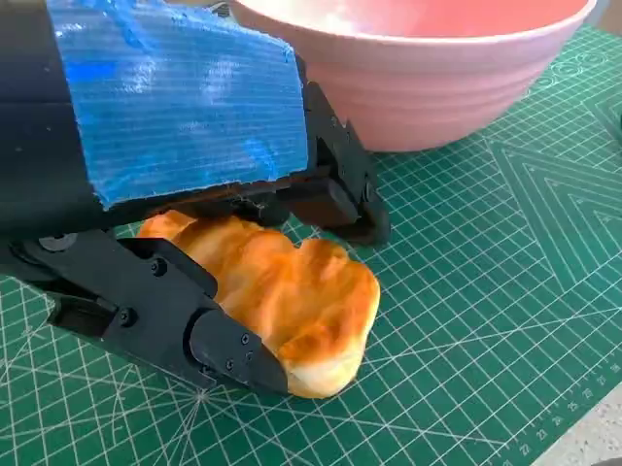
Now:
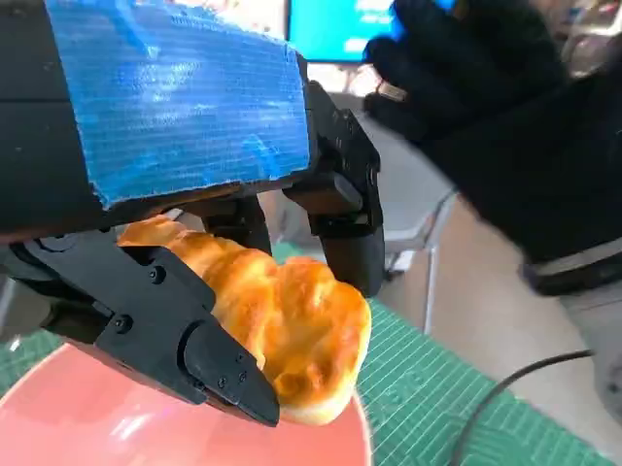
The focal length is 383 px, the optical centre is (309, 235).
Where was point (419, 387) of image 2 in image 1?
[598, 64]
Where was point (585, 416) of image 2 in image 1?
out of view
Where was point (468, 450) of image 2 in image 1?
out of view
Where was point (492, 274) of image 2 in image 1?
out of view
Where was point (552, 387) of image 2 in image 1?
out of view
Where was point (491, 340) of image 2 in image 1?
out of view
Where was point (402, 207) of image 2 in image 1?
out of view
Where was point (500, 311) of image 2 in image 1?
out of view
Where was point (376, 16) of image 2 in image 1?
out of view
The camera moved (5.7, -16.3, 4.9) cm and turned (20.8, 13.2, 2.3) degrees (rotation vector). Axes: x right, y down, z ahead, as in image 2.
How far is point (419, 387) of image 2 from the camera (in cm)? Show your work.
Match in image 1: (598, 64)
Lens distortion: small
Without the rotation = (598, 64) rotated by (-20.8, -13.2, -2.3) degrees = (458, 217)
Disparity in y = 217 - 387 = -170 px
Pixels from centre = 217 - 235 = -18 px
Depth = (focal length * move down - pixels from centre * move ahead) / disparity = (383 * (-16.3) - (-18) * 4.9) / (-170) = (-6242.9 - (-88.2)) / (-170) = -6154.7 / (-170) = 36.2 cm
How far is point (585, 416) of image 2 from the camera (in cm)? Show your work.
Match in image 1: out of view, so can't triangulate
Estimated depth: about 125.5 cm
